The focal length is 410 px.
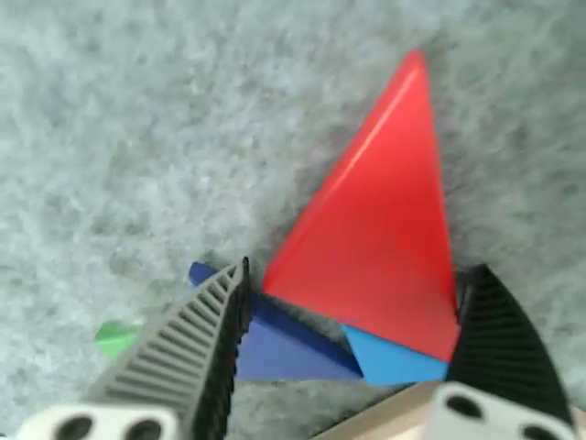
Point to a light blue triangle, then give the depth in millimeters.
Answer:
(394,358), 133 millimeters

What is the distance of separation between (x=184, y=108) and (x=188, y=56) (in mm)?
12

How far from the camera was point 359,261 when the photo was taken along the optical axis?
107 millimetres

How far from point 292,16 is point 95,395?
8.0cm

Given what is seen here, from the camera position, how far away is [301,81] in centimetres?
8.7

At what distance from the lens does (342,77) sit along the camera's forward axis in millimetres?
85

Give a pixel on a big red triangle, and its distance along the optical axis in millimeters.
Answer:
(376,220), 99 millimeters

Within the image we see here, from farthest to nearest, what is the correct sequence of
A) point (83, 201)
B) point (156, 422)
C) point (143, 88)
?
point (83, 201)
point (143, 88)
point (156, 422)

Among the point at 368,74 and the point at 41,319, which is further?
the point at 41,319

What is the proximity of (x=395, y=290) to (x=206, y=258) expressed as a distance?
55mm

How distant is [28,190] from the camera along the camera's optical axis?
111 millimetres

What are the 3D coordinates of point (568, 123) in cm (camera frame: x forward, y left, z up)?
(8.8, -5.8, 2.1)

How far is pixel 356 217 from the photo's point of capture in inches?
3.90

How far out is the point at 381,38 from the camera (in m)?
0.08

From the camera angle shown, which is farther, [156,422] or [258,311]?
[258,311]

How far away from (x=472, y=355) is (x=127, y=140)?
0.09 m

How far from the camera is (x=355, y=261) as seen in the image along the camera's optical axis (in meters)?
0.11

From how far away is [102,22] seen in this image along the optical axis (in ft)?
0.27

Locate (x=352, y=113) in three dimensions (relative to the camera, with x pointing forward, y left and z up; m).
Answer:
(0.090, -0.013, 0.023)
